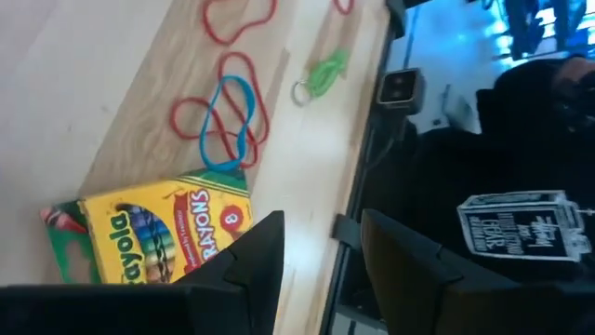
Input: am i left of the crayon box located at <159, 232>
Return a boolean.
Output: false
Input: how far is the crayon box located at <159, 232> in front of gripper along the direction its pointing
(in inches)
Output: 2.0
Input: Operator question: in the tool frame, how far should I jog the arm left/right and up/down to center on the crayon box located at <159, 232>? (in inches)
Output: 3.5 left / 1.4 down
